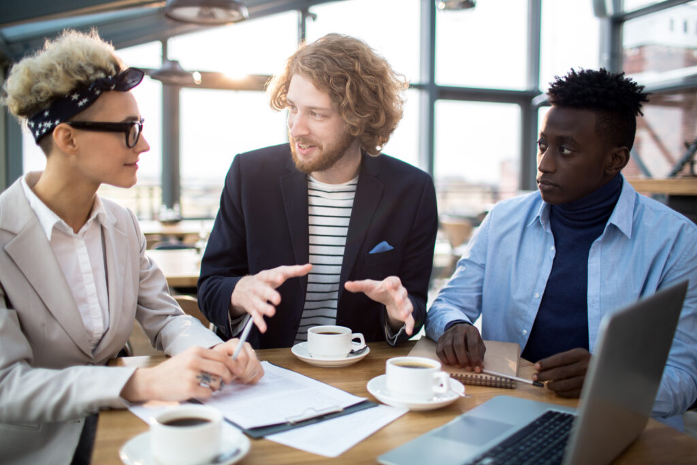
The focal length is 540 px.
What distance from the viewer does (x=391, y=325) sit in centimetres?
155

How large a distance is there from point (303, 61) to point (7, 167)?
573 centimetres

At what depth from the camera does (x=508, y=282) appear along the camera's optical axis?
1816 millimetres

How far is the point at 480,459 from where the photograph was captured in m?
0.86

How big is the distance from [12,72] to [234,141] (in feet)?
17.1

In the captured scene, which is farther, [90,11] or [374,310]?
[90,11]

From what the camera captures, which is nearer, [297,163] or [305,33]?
[297,163]

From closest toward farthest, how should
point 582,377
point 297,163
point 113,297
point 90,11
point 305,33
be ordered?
point 582,377
point 113,297
point 297,163
point 90,11
point 305,33

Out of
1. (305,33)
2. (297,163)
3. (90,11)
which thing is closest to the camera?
(297,163)

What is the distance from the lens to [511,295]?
1.79 meters

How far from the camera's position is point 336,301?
5.85 ft

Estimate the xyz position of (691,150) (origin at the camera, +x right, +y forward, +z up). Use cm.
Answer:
(267, 420, 64)

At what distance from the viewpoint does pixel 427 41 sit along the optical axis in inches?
284

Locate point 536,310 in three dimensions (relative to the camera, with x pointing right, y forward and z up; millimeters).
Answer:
(596, 1721, -247)

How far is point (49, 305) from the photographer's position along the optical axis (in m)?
1.23

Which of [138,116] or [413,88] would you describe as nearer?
[138,116]

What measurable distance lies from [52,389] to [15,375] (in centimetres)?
8

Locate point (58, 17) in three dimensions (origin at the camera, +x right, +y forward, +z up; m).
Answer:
(-3.00, 5.61, 2.23)

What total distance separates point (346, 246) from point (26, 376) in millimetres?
965

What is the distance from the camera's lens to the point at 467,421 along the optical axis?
1.02 m

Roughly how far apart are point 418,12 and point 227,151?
126 inches

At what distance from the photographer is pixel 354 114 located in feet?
6.02

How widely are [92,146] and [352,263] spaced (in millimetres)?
817
